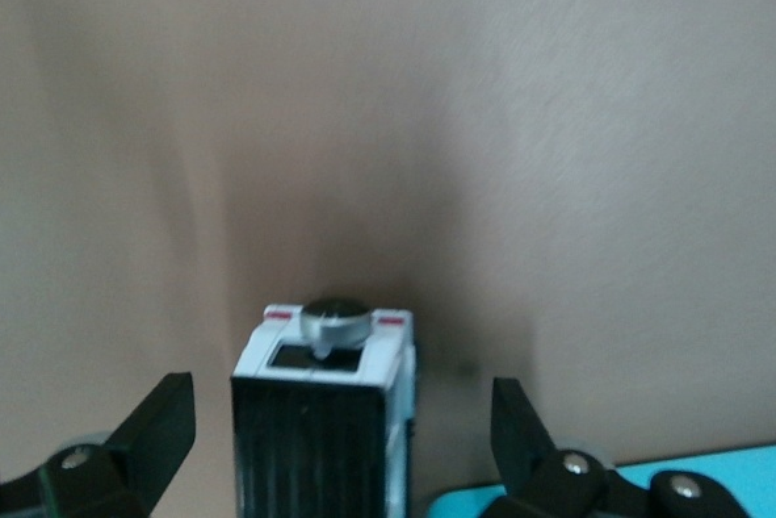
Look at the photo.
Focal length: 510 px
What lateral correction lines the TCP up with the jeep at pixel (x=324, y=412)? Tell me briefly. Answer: Maybe 3 mm to the left.
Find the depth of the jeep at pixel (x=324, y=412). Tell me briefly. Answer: The jeep at pixel (x=324, y=412) sits about 124 mm away.
